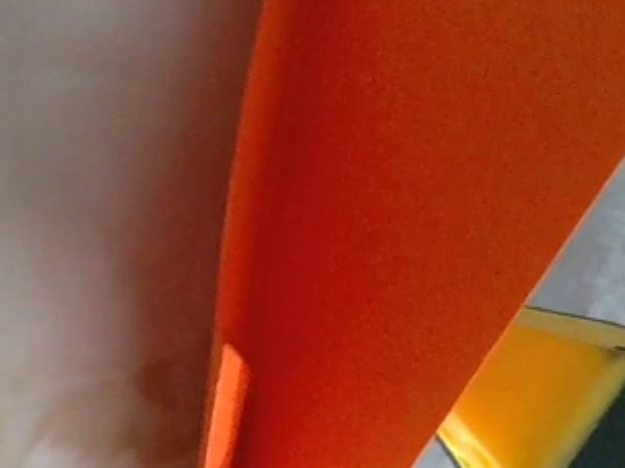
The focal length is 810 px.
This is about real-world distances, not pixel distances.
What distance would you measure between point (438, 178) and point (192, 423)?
64 millimetres

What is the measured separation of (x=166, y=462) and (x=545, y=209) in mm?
78

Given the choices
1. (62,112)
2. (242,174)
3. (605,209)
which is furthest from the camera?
(605,209)

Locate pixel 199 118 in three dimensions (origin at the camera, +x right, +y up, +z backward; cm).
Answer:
(-1.8, 1.8, -12.9)

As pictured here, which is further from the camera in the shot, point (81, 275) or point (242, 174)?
point (242, 174)

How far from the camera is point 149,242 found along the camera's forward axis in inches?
4.94

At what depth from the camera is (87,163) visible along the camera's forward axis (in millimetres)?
110

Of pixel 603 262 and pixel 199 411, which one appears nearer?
pixel 199 411

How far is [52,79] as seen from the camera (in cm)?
10.2

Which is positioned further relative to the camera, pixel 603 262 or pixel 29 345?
pixel 603 262

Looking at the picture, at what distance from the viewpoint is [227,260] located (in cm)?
13.9

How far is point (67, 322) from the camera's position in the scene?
0.113 m

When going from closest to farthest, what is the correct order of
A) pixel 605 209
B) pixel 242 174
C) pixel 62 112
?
pixel 62 112 < pixel 242 174 < pixel 605 209

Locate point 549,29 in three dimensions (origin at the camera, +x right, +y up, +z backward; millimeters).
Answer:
(30, 26, -110)

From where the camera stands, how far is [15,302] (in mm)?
104

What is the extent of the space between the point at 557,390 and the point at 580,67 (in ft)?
0.249

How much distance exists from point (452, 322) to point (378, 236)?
1.7 cm

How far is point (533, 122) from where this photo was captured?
0.367 feet

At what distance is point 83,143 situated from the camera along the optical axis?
0.359 feet

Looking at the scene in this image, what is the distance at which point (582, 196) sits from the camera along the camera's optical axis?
0.357 feet

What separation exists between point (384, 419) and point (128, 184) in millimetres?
53

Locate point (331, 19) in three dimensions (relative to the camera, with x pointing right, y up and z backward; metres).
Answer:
(0.002, 0.033, -0.130)

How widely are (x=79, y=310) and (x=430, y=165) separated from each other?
2.15 inches
